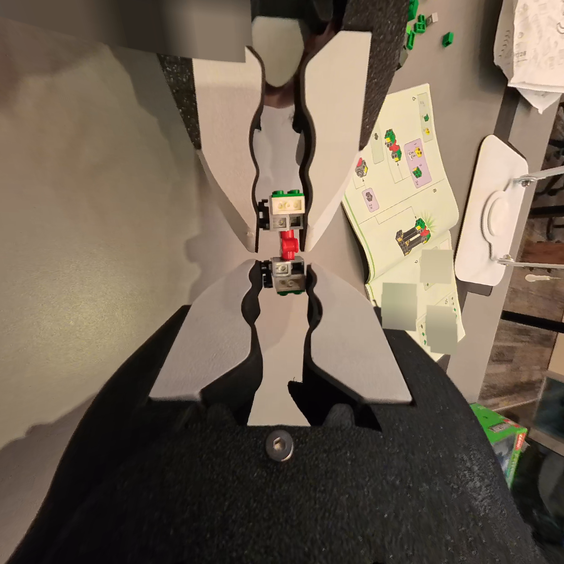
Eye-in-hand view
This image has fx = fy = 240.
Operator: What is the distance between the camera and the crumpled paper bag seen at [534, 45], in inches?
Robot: Looks like 11.9 inches.
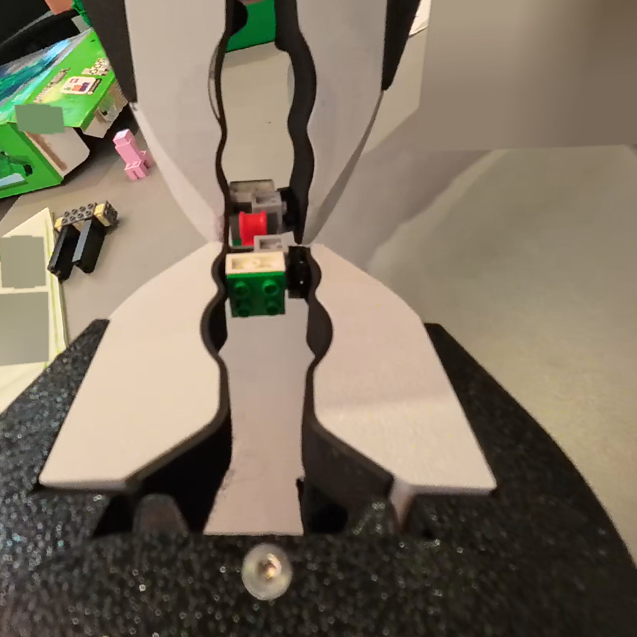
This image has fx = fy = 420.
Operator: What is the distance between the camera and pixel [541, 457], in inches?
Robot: Looks like 3.0 inches.
